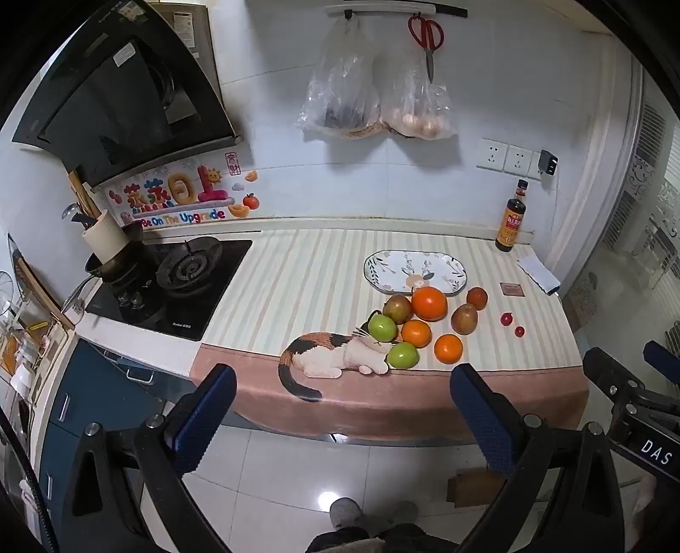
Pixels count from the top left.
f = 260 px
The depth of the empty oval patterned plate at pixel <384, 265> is 712 millimeters.
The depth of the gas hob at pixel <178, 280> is 707 millimeters.
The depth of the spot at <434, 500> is 830 millimeters.
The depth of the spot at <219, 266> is 766 millimeters.
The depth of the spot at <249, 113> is 582 millimeters.
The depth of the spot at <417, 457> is 991 millimeters.
